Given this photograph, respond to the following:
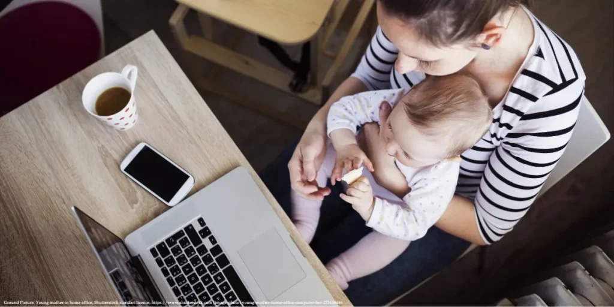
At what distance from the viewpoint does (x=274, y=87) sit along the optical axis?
1.62 meters

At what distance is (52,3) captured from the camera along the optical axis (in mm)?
1321

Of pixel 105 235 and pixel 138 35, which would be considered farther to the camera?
pixel 138 35

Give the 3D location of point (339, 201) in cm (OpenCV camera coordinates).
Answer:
(8, 13, 107)

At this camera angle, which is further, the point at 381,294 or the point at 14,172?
the point at 381,294

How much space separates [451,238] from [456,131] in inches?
15.7

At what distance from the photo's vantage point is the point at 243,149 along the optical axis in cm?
171

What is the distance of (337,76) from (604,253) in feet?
3.74

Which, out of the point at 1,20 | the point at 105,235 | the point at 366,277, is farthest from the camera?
the point at 1,20

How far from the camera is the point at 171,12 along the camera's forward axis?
6.16 feet

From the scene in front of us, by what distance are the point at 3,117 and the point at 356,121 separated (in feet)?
2.43

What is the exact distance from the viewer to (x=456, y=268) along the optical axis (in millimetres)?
1488

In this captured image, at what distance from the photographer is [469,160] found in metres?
0.90

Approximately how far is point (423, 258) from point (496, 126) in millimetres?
391

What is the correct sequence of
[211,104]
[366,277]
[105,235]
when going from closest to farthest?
[105,235] → [366,277] → [211,104]

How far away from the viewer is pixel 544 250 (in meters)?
1.49

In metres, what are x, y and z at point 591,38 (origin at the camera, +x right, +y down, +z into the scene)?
(1.24, -0.50, 1.78)

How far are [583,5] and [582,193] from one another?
35.1 inches

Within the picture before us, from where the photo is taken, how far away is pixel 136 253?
0.76m

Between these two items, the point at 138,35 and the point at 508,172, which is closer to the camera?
the point at 508,172

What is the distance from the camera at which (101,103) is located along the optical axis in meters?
0.83

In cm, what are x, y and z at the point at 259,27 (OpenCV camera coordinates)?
(-13, -35, 113)

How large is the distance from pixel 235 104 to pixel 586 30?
1568 millimetres
